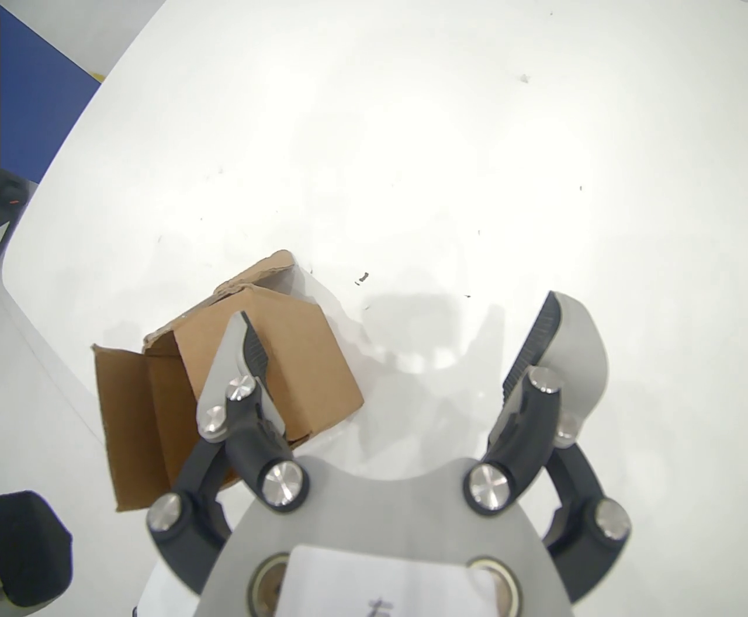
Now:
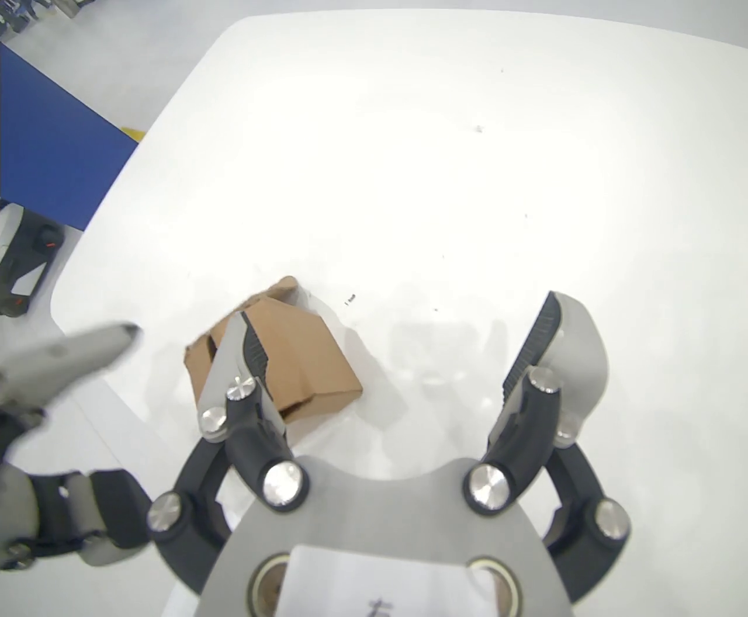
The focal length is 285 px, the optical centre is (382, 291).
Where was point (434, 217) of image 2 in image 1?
[461, 185]
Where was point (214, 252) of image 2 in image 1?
[191, 214]
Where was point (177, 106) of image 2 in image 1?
[151, 38]
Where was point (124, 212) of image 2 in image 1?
[84, 163]
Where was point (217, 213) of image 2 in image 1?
[194, 167]
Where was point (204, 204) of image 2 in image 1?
[179, 155]
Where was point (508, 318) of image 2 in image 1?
hidden
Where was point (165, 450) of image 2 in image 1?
hidden
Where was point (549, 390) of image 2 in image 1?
on the gripper
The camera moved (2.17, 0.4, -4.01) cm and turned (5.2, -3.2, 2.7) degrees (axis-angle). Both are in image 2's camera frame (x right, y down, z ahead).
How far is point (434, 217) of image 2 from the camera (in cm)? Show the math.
Match in image 1: (461, 185)
Lens distortion: small
Without the rotation = (461, 185) rotated by (-5.2, 3.2, -2.7) degrees = (471, 208)
Disparity in x = 471 - 434 = 37 px
Pixels from centre = 471 - 382 = 89 px
Depth = (focal length * move right - pixels from centre * move ahead) / disparity = (285 * 2.17 - 89 * (-4.01)) / 37 = (618.45 - (-356.89)) / 37 = 975.34 / 37 = 26.4 cm
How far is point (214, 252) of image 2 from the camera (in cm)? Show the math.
Match in image 1: (191, 214)
Lens distortion: too large to triangulate
Depth by eye ~ 31.9 cm
